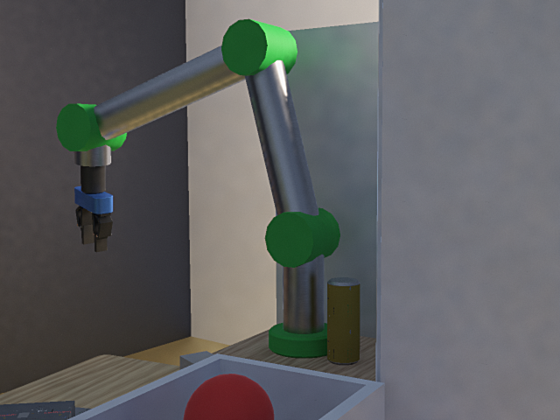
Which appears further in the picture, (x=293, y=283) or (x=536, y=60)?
(x=293, y=283)

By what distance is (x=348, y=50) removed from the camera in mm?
1277

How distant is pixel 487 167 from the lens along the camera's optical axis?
67.4 centimetres

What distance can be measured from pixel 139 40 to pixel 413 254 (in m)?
3.76

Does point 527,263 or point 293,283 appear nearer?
point 527,263

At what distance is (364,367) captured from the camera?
112.6cm

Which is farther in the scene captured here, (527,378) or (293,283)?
(293,283)

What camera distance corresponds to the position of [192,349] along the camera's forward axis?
4.35 metres

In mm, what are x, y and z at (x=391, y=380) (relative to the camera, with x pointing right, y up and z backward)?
(110, -168, -705)

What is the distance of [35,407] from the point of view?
71.2cm

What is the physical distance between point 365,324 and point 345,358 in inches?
7.12

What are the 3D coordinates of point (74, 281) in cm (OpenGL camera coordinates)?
(-112.6, -39.1, -391.4)

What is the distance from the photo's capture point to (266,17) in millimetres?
4064

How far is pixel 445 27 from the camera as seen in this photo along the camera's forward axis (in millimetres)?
667

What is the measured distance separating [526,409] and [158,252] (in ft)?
12.55

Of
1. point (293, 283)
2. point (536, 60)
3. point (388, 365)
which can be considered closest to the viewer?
point (536, 60)

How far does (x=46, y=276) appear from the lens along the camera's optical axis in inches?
148.55

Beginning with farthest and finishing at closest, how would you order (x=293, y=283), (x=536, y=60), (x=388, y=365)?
(x=293, y=283)
(x=388, y=365)
(x=536, y=60)

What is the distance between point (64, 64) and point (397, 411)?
3.47 m

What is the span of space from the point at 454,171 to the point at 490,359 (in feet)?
0.61

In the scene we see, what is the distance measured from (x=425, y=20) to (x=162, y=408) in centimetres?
44.9

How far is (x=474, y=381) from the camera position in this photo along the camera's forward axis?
0.69 metres

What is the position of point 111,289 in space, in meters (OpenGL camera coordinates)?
(-0.972, -0.457, -4.115)
